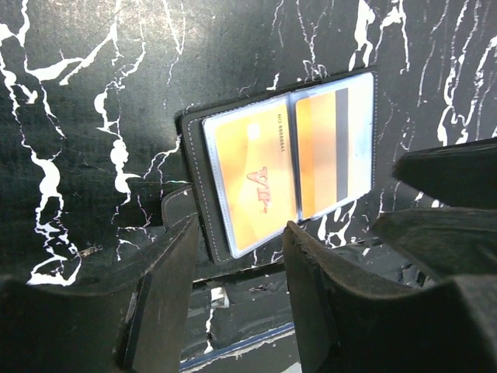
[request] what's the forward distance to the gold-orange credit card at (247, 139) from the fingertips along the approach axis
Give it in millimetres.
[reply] Approx. 58 millimetres.
